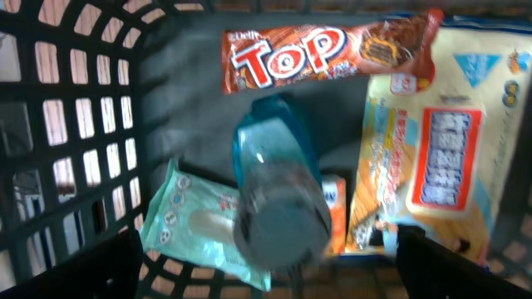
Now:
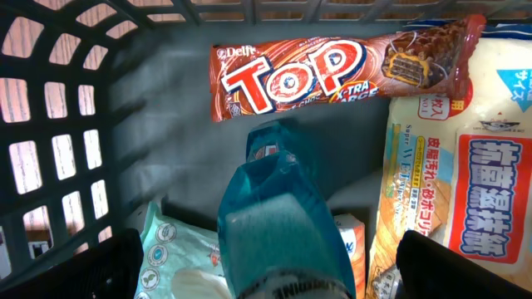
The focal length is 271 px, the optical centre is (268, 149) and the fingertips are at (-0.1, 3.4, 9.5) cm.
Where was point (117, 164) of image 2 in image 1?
[144, 127]
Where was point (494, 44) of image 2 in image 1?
[451, 33]
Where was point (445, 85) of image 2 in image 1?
[411, 66]
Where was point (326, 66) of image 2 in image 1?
[315, 49]
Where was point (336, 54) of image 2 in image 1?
[323, 39]
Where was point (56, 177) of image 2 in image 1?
[103, 130]
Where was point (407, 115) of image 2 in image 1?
[382, 91]
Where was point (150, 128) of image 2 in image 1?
[171, 98]
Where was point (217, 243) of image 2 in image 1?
[224, 193]
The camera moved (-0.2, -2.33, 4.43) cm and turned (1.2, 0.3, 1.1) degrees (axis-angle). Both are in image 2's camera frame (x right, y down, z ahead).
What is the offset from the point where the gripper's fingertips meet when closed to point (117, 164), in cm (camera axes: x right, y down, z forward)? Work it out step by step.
In image 1: (144, 127)
Lens distortion: small
Without the rotation = (144, 127) rotated by (-1.2, -0.3, -1.1) degrees = (142, 135)
Parallax in y = 135 - 164 = -29 px
Pixels from centre = 135 - 149 = -14 px
Depth = (focal length * move down - pixels from centre * move ahead) / parallax = (271 * (-2.33) - (-14) * 4.43) / (-29) = (-631.43 - (-62.02)) / (-29) = -569.41 / (-29) = 19.6 cm
Right of the camera = (x - centre x) * depth / focal length = (117 - 268) * 19.6 / 271 = -10.9 cm
Down from the camera = (y - centre y) * depth / focal length = (164 - 149) * 19.6 / 271 = 1.1 cm
Offset = (right, down, depth) - fingertips = (-10.9, 1.1, 19.6) - (-0.1, 3.4, 9.5) = (-10.8, -2.3, 10.1) cm
Between the fingers? no
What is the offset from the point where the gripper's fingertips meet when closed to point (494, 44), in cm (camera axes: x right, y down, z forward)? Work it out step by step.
In image 1: (451, 33)
Lens distortion: small
Without the rotation = (451, 33) rotated by (-1.2, -0.3, -1.1) degrees = (445, 37)
Parallax in x = 445 - 494 = -49 px
Pixels from centre = 445 - 268 = 177 px
Depth = (focal length * move right - pixels from centre * move ahead) / parallax = (271 * (-0.2) - 177 * 4.43) / (-49) = (-54.2 - 784.11) / (-49) = -838.31 / (-49) = 17.1 cm
Right of the camera: about 14.5 cm
Down from the camera: about -6.8 cm
Offset = (right, down, depth) - fingertips = (14.5, -6.8, 17.1) - (-0.1, 3.4, 9.5) = (14.6, -10.2, 7.6) cm
Between the fingers? no
